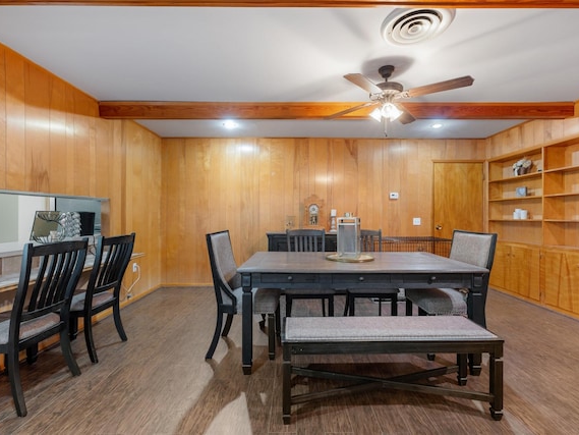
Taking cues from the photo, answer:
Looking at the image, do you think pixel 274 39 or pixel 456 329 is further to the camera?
pixel 274 39

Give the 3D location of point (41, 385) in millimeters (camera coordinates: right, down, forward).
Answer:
(-1635, 1106, 1945)

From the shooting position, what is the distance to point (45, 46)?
2217mm

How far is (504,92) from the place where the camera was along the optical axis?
291 cm

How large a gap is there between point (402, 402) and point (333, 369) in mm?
515

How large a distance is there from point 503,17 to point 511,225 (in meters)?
3.48

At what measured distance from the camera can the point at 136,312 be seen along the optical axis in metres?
3.40

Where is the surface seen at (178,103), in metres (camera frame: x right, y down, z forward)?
(-1.25, -1.29, 3.30)

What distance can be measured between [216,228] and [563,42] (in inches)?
172

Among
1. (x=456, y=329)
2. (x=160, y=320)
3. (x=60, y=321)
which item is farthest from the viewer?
(x=160, y=320)

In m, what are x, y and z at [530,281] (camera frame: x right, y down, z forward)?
(3.03, 0.80, 3.56)

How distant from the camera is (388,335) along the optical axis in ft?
5.15

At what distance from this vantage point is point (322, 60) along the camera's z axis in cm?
235

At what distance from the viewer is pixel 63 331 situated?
197 centimetres

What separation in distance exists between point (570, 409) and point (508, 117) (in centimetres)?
288

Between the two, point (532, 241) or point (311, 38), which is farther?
point (532, 241)

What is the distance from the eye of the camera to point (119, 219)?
3583mm

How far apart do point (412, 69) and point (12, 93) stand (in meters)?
3.22

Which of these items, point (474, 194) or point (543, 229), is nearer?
point (543, 229)

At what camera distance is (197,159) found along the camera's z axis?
4668 millimetres

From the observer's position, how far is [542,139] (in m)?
3.57

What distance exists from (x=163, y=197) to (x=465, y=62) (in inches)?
169

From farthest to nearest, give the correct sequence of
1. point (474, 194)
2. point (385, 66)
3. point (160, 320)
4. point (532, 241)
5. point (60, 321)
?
point (474, 194) → point (532, 241) → point (160, 320) → point (385, 66) → point (60, 321)
